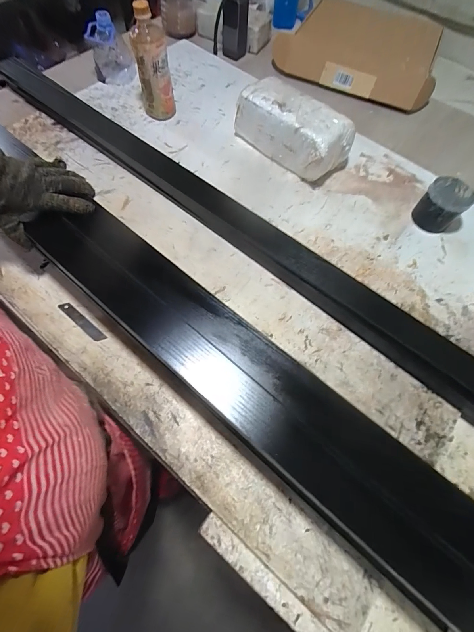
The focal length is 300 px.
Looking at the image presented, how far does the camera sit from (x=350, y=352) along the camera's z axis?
19.93 inches

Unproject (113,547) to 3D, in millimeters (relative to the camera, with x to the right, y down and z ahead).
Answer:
(-162, 302, 401)

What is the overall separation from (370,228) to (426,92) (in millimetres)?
477

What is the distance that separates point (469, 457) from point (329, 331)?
0.28 m

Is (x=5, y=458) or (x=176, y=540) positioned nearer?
(x=5, y=458)

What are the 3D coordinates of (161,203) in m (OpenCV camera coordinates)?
(-0.157, -0.234, 0.626)

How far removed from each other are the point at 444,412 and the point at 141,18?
3.015 ft

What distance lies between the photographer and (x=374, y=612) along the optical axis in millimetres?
377

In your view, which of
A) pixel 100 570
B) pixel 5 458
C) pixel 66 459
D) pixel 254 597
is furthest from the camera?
pixel 254 597

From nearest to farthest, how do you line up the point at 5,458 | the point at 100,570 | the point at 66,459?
the point at 5,458, the point at 66,459, the point at 100,570

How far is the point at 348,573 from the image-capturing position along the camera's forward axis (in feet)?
1.25

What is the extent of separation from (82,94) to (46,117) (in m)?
0.15

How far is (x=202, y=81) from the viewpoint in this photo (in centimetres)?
84.1

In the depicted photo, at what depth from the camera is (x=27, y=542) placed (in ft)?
0.57

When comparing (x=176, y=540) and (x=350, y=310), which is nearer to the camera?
(x=350, y=310)

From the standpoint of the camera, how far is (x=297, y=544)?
0.39 metres

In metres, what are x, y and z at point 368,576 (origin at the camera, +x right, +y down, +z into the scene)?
(0.164, 0.323, 0.382)

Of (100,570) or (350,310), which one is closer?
(100,570)

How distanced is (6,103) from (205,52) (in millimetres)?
582

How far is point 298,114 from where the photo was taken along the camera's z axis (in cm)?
60.3

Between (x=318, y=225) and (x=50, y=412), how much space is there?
558mm

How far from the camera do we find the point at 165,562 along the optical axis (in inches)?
45.59

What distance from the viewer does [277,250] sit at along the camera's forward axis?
521mm
